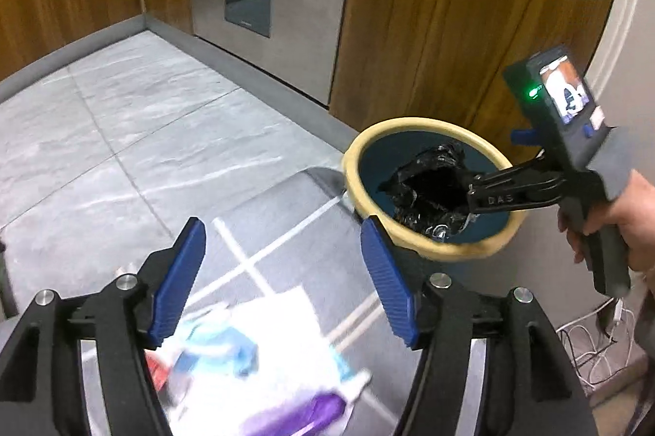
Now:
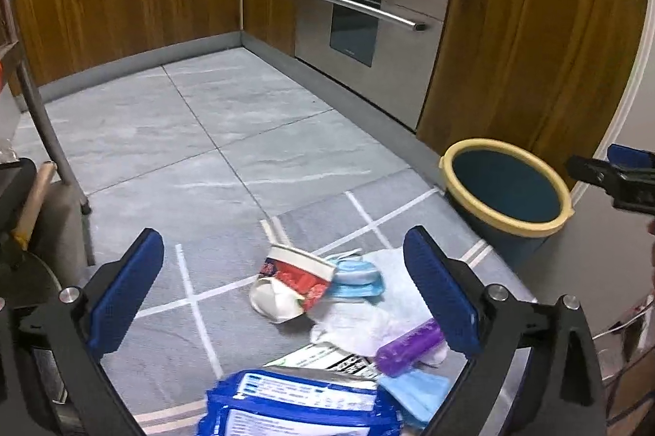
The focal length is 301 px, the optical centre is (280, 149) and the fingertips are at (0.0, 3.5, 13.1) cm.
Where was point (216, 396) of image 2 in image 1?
out of view
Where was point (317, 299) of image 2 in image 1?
[162, 384]
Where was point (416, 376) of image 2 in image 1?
out of view
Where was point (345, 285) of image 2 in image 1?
[202, 359]
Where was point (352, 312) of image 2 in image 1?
[213, 391]
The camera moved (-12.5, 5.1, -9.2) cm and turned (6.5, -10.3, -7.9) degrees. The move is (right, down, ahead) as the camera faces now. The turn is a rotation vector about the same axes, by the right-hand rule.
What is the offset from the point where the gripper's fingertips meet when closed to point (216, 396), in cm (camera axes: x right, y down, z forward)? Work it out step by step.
Same point in image 1: out of view, so can't triangulate
Depth by eye ≈ 17.8 cm
Right of the camera ≈ -5.1 cm
Down from the camera ≈ 20.1 cm
From the fingertips = (right, down, depth) - fingertips = (-5.1, 20.1, 17.8) - (0.0, 3.5, 13.1) = (-5.1, 16.6, 4.7) cm
Between the fingers? no
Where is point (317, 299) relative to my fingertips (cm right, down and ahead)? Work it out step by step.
Same point in image 1: (162, 384)
Lens distortion: too large to triangulate
Depth by eye ≈ 25.5 cm
Right of the camera ≈ 3.5 cm
Down from the camera ≈ 14.1 cm
From the fingertips = (right, down, depth) - fingertips = (3.5, 14.1, 25.5) - (0.0, 3.5, 13.1) = (3.5, 10.6, 12.4) cm
Between the fingers? no
